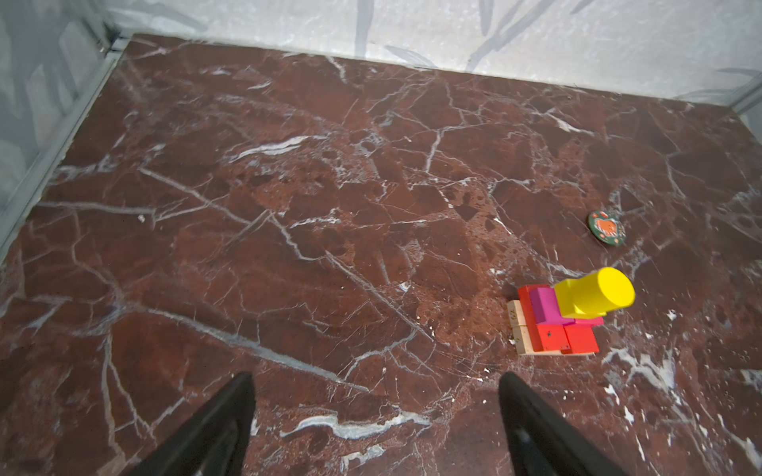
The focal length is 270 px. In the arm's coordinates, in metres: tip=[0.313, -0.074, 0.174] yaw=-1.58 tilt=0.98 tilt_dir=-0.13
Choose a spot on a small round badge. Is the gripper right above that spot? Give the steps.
Small round badge: pixel (604, 225)
Going straight down, the gripper lands at: (346, 394)
Gap right in the picture ≈ 0.333 m
Gap up in the picture ≈ 0.180 m
Picture right, in the arm's axes = (cos(yaw), sin(yaw)) = (cos(-1.58), sin(-1.58)) = (-0.009, -1.000)
Picture up, in the arm's axes = (-sin(yaw), cos(yaw)) = (1.000, -0.009)
Move = gap right · picture right + gap up · picture up = 0.333 · (-0.009, -1.000) + 0.180 · (1.000, -0.009) = (0.177, -0.335) m
Target = tip + move = (0.313, -0.074) + (0.177, -0.335) = (0.490, -0.409) m
Distance to move = √(0.177² + (-0.335)²) = 0.379 m
Lined up (within 0.02 m)? 0.379 ≥ 0.02, so no
